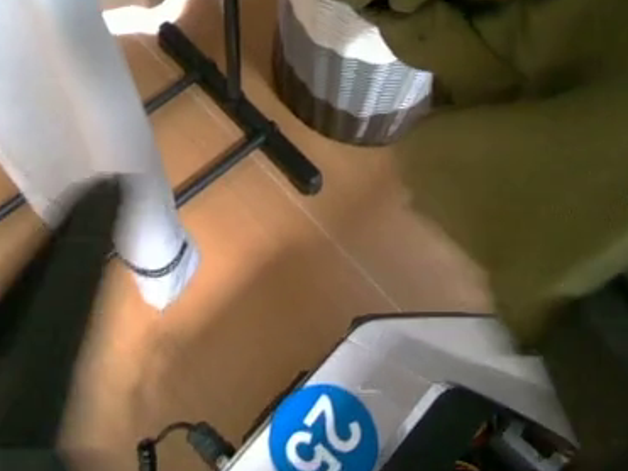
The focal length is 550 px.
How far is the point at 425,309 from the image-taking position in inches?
33.55

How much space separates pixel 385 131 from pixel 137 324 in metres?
0.461

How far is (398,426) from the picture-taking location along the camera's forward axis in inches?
20.87

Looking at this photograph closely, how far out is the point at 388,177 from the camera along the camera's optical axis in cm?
91.4

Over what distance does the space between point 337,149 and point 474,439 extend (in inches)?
20.16

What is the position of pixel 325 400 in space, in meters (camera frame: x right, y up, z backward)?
(0.010, -0.153, -0.521)

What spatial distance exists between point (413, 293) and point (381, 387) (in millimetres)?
336

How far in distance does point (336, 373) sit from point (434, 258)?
15.58 inches

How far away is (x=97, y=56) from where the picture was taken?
0.887 feet

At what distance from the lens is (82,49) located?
0.855 feet

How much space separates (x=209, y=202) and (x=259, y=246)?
10.7cm

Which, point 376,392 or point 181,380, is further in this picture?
point 181,380

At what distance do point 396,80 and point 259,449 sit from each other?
0.424 metres

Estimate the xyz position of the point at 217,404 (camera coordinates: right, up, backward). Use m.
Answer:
(-0.136, -0.235, -0.771)

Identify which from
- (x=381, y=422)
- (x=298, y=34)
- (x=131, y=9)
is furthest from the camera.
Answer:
(x=131, y=9)

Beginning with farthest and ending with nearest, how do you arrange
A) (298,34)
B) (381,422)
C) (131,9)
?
1. (131,9)
2. (298,34)
3. (381,422)

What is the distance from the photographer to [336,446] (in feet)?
1.677

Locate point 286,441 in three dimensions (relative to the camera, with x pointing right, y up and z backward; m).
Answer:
(-0.026, -0.186, -0.505)

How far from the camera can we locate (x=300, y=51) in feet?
2.313

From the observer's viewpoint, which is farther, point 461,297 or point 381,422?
point 461,297

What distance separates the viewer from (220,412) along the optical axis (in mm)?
768

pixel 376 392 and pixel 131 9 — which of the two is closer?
pixel 376 392

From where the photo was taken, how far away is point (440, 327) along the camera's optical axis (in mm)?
579
